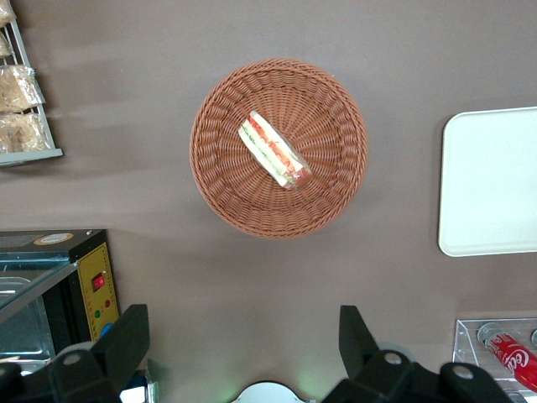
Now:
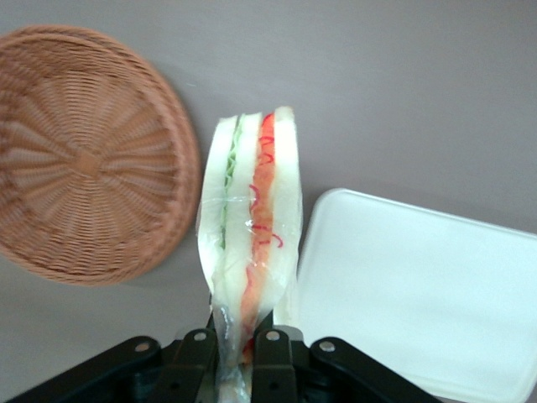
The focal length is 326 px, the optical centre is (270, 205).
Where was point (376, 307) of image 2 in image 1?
[506, 194]
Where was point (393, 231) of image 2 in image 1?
[505, 132]
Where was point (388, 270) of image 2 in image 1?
[509, 163]
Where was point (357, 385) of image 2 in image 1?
on the gripper
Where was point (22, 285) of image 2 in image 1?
[244, 254]
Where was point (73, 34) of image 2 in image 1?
[265, 65]
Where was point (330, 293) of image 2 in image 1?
[467, 194]
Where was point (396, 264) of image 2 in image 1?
[513, 156]
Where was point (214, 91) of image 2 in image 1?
[351, 74]
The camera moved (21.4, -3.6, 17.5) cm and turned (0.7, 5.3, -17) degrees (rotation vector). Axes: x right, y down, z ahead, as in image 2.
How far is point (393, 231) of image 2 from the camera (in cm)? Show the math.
Match in image 1: (505, 132)
Lens distortion: small
Corrected for the turn = (505, 132) rotated by (-0.7, -5.3, 17) degrees = (472, 204)
Disparity in x = 472 - 393 = 79 px
Pixels from centre = 472 - 270 = 202 px
Depth = (focal length * move right - pixels from centre * move ahead) / disparity = (326 * 21.4 - 202 * 17.5) / 79 = (6976.4 - 3535) / 79 = 3441.4 / 79 = 43.6 cm
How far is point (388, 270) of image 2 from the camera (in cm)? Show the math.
Match in image 1: (509, 163)
Lens distortion: small
Corrected for the turn = (509, 163) rotated by (-0.7, -5.3, 17) degrees = (467, 232)
Disparity in x = 467 - 388 = 79 px
Pixels from centre = 467 - 270 = 197 px
Depth = (focal length * move right - pixels from centre * move ahead) / disparity = (326 * 21.4 - 197 * 17.5) / 79 = (6976.4 - 3447.5) / 79 = 3528.9 / 79 = 44.7 cm
